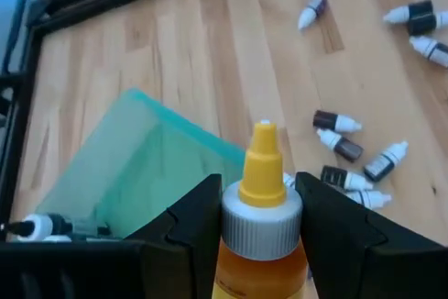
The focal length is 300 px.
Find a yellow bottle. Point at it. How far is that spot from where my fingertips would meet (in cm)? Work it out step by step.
Where the fingertips would meet: pixel (262, 188), depth ~ 11.0 cm
Yellow bottle: pixel (262, 265), depth ~ 9.0 cm
Forward = object depth - fingertip depth = 9.0 - 11.0 = -2.0 cm
Right of the fingertips ~ -0.2 cm
Down from the fingertips ~ 2.0 cm
Total distance = sqrt(forward**2 + right**2 + down**2) = sqrt((-2.0)**2 + (-0.2)**2 + 2.0**2) = 2.8 cm
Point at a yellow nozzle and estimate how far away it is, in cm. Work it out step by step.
Pixel: (262, 190)
Edge pixels: (262, 121), (262, 206)
Span in the image = 206 - 121 = 85 px
Actual span ~ 2.6 cm
Depth = focal length * actual span / span in the image = 300 * 2.6 / 85 = 9.2 cm
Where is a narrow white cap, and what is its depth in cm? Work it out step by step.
Pixel: (345, 125)
Edge pixels: (336, 123), (361, 124)
Span in the image = sqrt((361 - 336)**2 + (124 - 123)**2) = 25 px
Actual span ~ 2.6 cm
Depth = focal length * actual span / span in the image = 300 * 2.6 / 25 = 31.2 cm
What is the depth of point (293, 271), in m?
0.09
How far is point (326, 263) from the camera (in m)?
0.08
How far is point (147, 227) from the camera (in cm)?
6.7
